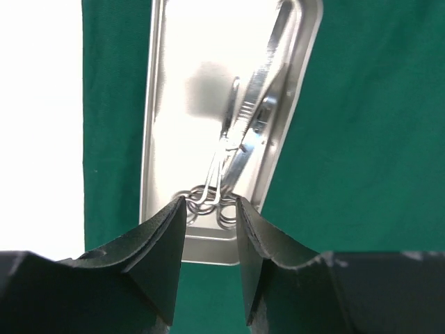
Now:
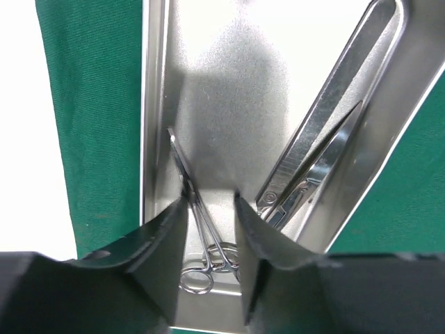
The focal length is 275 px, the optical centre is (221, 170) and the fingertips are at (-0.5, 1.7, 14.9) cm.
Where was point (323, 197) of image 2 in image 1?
[271, 137]
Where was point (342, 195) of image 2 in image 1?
[282, 128]
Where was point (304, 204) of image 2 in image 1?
[258, 146]
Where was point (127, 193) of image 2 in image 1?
[130, 138]
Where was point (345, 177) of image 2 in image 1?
[283, 112]
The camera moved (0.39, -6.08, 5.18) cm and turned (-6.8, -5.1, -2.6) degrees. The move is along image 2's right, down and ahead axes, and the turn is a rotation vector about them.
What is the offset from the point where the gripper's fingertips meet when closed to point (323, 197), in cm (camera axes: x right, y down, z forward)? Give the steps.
Match in image 1: (271, 137)
Lens distortion: small
Corrected for the turn = (271, 137) rotated by (6.8, 5.1, 2.6) degrees = (300, 105)
Parallax in y = 105 - 197 = -92 px
Pixels from centre = 105 - 170 = -65 px
Depth = (focal length × move down - pixels from centre × move ahead) / parallax = (275 × (-6.08) - (-65) × 5.18) / (-92) = (-1672 - (-336.7)) / (-92) = -1335.3 / (-92) = 14.5 cm
Right of the camera = (x - centre x) × depth / focal length = (323 - 221) × 14.5 / 275 = 5.4 cm
Down from the camera = (y - centre y) × depth / focal length = (197 - 170) × 14.5 / 275 = 1.4 cm
Offset = (right, down, depth) - fingertips = (5.4, 1.4, 14.5) - (-0.5, 1.7, 14.9) = (5.9, -0.3, -0.4) cm
If I closed now, would that point be between the fingertips? no
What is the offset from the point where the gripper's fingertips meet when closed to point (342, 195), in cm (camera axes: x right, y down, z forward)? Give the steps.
Match in image 1: (282, 128)
Lens distortion: small
Corrected for the turn = (282, 128) rotated by (6.8, 5.1, 2.6) degrees = (313, 96)
Parallax in y = 96 - 195 = -99 px
Pixels from centre = 96 - 170 = -74 px
Depth = (focal length × move down - pixels from centre × move ahead) / parallax = (275 × (-6.08) - (-74) × 5.18) / (-99) = (-1672 - (-383.32)) / (-99) = -1288.68 / (-99) = 13.0 cm
Right of the camera = (x - centre x) × depth / focal length = (342 - 221) × 13.0 / 275 = 5.7 cm
Down from the camera = (y - centre y) × depth / focal length = (195 - 170) × 13.0 / 275 = 1.2 cm
Offset = (right, down, depth) - fingertips = (5.7, 1.2, 13.0) - (-0.5, 1.7, 14.9) = (6.2, -0.5, -1.9) cm
If I closed now, would that point be between the fingertips? no
